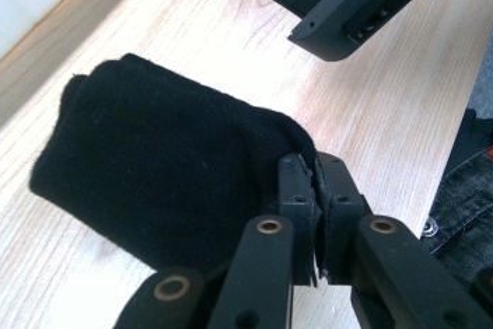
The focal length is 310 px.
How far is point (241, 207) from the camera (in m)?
0.101
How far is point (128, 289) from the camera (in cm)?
13.1
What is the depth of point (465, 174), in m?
0.241
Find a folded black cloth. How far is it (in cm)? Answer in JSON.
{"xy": [163, 175], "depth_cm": 9.4}
